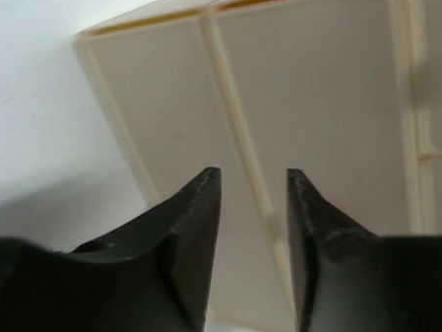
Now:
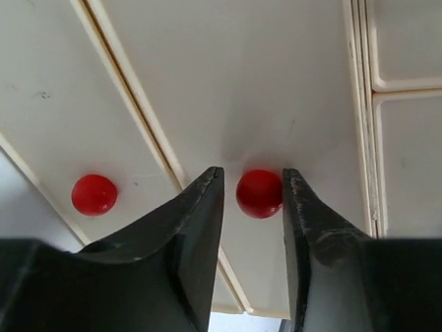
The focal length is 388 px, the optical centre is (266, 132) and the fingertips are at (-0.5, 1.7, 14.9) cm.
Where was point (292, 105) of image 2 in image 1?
[360, 164]
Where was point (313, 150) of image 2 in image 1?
[373, 200]
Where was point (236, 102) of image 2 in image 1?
[319, 160]
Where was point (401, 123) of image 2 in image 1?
out of view
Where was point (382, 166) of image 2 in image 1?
[432, 215]
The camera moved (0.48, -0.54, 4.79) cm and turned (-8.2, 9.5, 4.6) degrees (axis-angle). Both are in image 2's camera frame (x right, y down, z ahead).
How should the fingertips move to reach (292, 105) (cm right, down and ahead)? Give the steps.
In image 1: (360, 164)
Lens distortion: small
Without the rotation = (360, 164) rotated by (8.2, -9.5, -4.6) degrees = (294, 103)
Shift in x = 294 - 292 = 2 px, too small to triangulate
Depth ≈ 13.0 cm
Right of the camera = (x - centre x) * depth / focal length = (292 - 266) * 13.0 / 388 = 0.9 cm
Down from the camera = (y - centre y) * depth / focal length = (105 - 132) * 13.0 / 388 = -0.9 cm
Offset = (right, down, depth) - fingertips = (0.9, -0.9, 13.0) - (-0.5, 1.7, 14.9) = (1.4, -2.6, -1.9) cm
If I closed now, would that point be between the fingertips? no
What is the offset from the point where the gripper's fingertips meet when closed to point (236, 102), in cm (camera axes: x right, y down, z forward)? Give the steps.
In image 1: (319, 160)
Lens distortion: small
Without the rotation = (319, 160) rotated by (8.2, -9.5, -4.6) degrees = (254, 103)
Shift in x = 254 - 236 = 18 px
Pixels from centre = 254 - 266 = -12 px
Depth = (focal length * move right - pixels from centre * move ahead) / shift = (388 * 0.48 - (-12) * 4.79) / 18 = (186.24 - (-57.48)) / 18 = 243.72 / 18 = 13.5 cm
Right of the camera = (x - centre x) * depth / focal length = (236 - 266) * 13.5 / 388 = -1.0 cm
Down from the camera = (y - centre y) * depth / focal length = (102 - 132) * 13.5 / 388 = -1.0 cm
Offset = (right, down, depth) - fingertips = (-1.0, -1.0, 13.5) - (-0.5, 1.7, 14.9) = (-0.5, -2.7, -1.4) cm
If I closed now, would that point be between the fingertips? no
